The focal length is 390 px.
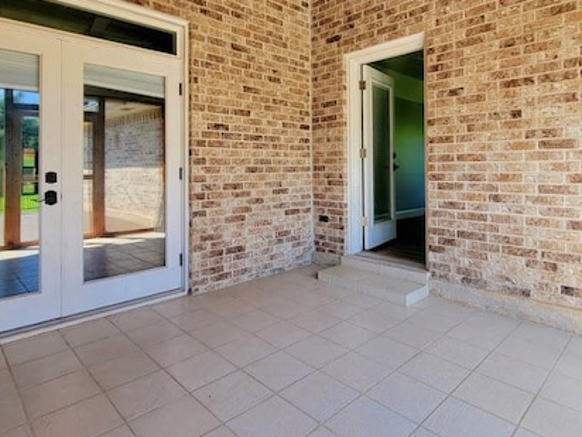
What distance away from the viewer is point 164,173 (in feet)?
11.7

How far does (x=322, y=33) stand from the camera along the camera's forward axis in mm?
4364

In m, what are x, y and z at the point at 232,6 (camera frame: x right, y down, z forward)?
(-0.59, -2.14, 3.70)

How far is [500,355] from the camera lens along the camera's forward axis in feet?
8.62

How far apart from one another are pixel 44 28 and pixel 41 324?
2.19 meters

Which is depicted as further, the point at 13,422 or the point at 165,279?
the point at 165,279

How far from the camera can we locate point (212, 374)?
8.05ft

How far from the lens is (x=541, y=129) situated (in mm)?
2902

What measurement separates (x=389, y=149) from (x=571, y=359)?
3.08 m

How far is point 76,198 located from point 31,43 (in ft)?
3.89

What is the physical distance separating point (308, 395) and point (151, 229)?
211cm

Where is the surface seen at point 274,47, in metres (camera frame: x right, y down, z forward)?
(-0.18, -1.90, 4.11)

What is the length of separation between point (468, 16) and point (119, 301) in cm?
385

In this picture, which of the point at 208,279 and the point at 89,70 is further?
the point at 208,279

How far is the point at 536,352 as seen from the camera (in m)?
2.65

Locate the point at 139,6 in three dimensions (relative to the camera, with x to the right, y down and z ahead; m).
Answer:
(-1.28, -1.79, 3.12)

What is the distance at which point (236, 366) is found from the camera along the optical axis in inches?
99.4

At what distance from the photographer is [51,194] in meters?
2.98

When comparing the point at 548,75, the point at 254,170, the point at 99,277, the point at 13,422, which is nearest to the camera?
the point at 13,422

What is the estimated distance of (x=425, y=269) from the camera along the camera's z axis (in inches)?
149

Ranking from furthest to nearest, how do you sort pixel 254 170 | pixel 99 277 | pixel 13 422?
pixel 254 170 → pixel 99 277 → pixel 13 422

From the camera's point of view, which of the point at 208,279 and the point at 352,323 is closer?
the point at 352,323

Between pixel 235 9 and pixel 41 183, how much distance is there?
239cm
